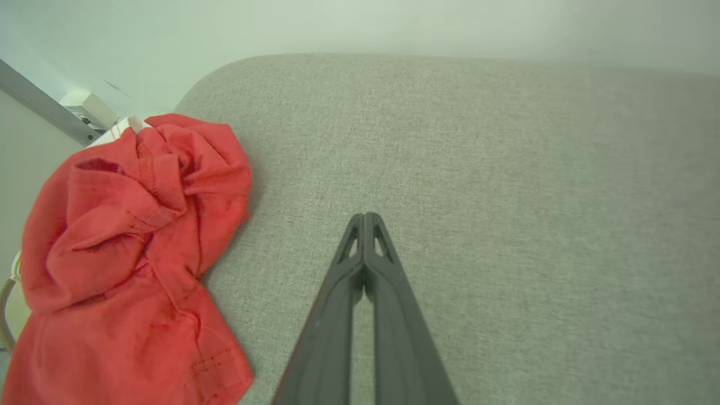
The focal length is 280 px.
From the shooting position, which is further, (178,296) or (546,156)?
(546,156)

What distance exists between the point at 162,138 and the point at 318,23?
30.5 cm

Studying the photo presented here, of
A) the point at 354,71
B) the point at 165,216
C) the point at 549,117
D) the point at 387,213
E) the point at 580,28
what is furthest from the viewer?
the point at 580,28

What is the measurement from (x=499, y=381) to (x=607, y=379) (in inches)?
2.03

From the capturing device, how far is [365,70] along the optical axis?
0.246 meters

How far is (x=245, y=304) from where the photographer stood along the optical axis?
0.160 meters

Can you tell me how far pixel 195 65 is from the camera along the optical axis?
0.481 metres

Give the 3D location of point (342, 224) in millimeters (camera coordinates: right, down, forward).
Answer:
(-12, 7, 174)

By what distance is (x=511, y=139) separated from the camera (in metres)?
0.189

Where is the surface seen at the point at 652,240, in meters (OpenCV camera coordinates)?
(0.167, 0.016, 0.148)

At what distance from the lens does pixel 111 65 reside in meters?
0.508

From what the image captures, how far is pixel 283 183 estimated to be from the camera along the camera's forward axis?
0.635 ft

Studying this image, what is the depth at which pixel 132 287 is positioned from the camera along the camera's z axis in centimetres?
13.5

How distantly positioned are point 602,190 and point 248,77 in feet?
0.995

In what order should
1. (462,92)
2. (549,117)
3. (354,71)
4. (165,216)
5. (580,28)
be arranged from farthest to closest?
1. (580,28)
2. (354,71)
3. (462,92)
4. (549,117)
5. (165,216)

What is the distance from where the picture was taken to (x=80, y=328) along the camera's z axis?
0.130 meters

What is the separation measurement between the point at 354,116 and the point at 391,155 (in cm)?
5.0

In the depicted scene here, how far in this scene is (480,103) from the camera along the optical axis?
0.209 m

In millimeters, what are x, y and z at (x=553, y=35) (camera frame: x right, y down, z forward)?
(249, -229, 339)

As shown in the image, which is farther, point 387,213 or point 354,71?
point 354,71

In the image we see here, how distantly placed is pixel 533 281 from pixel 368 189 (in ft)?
0.360

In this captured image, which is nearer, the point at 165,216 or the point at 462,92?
the point at 165,216

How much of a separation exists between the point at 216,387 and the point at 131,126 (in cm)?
17.5
